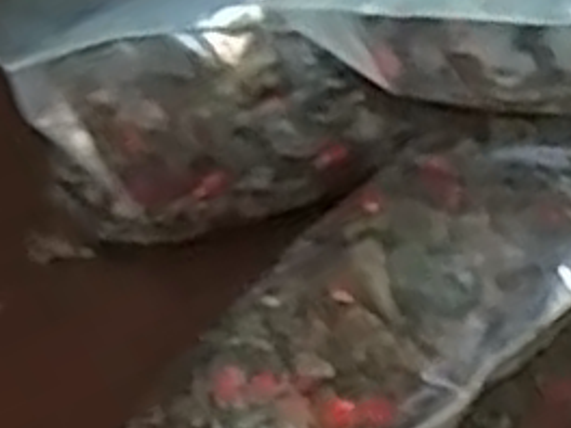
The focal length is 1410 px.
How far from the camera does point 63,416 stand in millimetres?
444

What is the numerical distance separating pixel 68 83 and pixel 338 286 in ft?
0.319

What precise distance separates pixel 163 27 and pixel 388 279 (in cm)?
10.0

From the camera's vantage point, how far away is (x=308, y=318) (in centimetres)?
41.5

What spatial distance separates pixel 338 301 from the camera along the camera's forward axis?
411 mm

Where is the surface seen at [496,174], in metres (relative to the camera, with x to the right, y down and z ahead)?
(0.065, -0.013, 0.433)

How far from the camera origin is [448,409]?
1.216 feet

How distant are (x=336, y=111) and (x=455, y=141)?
39mm

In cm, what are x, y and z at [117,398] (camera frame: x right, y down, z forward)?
(-5.1, 5.7, 44.2)

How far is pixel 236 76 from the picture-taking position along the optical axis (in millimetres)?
442

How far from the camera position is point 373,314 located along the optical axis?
413mm

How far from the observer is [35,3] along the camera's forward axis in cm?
43.8

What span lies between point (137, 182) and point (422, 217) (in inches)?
3.59

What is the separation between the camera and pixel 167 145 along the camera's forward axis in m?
0.446

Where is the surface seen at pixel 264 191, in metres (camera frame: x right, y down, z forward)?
(-0.006, -0.007, 0.455)

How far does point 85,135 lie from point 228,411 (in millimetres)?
103

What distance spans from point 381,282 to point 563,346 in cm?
5.8

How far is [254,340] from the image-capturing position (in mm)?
414
